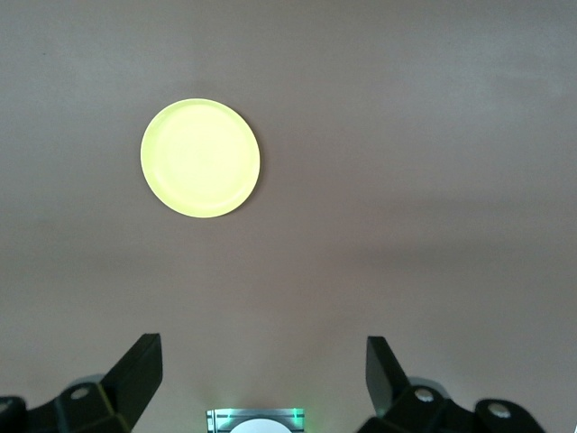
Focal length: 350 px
To line the gripper up with the yellow plate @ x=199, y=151, it needs to move 13.0 centimeters left.
The fingertips would draw level with the yellow plate after a forward move of 40.9 centimeters.
